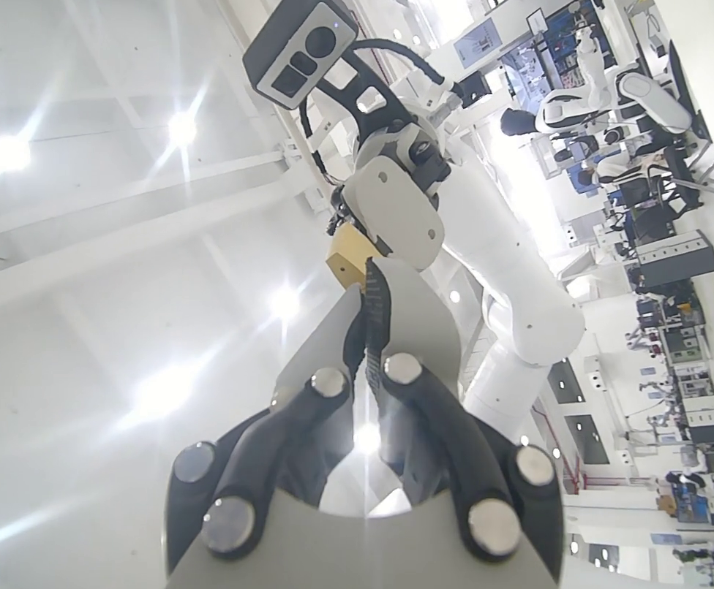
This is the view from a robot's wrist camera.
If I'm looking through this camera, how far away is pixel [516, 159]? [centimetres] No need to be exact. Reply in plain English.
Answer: Pixel [516, 159] appears at a camera distance of 586 centimetres.
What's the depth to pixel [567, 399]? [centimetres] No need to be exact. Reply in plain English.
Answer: Pixel [567, 399] lies at roughly 717 centimetres from the camera.
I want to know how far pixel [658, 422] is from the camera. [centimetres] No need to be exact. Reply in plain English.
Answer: Pixel [658, 422] sits 599 centimetres from the camera.
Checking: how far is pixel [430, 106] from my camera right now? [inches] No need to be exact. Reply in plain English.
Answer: From where the picture was taken, pixel [430, 106] is about 10 inches away.
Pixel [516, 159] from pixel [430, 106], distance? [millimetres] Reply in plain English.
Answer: The real-world distance between pixel [516, 159] and pixel [430, 106] is approximately 6586 millimetres.
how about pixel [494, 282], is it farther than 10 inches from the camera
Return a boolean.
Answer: true
